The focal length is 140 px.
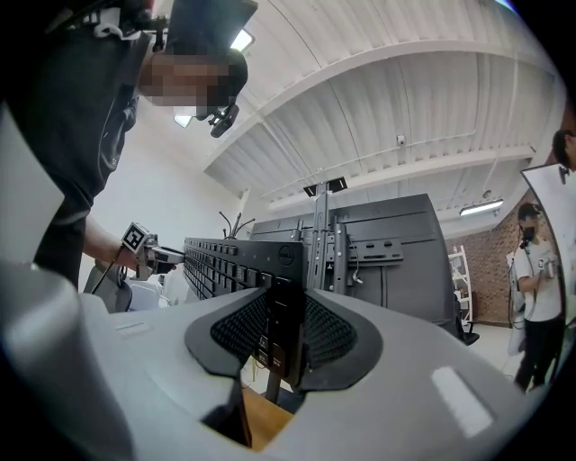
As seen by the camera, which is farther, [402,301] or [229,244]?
[402,301]

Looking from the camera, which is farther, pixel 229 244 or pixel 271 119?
pixel 271 119

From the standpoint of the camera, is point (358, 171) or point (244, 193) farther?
point (244, 193)

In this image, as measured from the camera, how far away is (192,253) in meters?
0.246

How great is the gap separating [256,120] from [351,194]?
6.123 ft

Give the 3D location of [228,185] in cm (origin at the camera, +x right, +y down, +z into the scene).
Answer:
(-116.8, -81.4, 239.8)

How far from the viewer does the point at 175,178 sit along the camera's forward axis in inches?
62.92

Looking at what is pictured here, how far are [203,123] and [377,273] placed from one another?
7.912ft

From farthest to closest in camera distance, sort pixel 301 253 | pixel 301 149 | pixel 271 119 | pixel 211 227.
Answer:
pixel 211 227, pixel 301 149, pixel 271 119, pixel 301 253

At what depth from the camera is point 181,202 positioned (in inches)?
64.83

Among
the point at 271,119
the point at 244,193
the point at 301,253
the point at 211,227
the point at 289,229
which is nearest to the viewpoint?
the point at 301,253

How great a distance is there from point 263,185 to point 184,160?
1.429 metres

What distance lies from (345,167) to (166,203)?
2.584 m

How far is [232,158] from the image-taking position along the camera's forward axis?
197.2 cm

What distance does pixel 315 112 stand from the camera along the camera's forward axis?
1.236 metres

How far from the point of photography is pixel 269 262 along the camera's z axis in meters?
0.113

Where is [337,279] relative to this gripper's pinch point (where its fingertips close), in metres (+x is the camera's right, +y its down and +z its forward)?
(0.172, 0.122, 0.331)

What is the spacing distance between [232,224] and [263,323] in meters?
2.409

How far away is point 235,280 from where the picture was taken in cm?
13.3

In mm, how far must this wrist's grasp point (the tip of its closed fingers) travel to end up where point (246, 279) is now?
40

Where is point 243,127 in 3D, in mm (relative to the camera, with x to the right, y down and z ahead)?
(-522, -1145, 1289)

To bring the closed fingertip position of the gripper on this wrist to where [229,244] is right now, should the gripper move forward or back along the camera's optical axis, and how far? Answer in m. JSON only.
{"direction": "forward", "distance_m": 0.039}

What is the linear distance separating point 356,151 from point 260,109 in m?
1.287

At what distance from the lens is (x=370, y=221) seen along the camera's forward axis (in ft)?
1.912

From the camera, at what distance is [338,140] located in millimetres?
1493

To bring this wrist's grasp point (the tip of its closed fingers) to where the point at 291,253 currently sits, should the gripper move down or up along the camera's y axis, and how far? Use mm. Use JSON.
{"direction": "up", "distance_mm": 34}

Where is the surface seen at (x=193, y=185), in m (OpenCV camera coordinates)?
(-1.505, -0.688, 1.834)
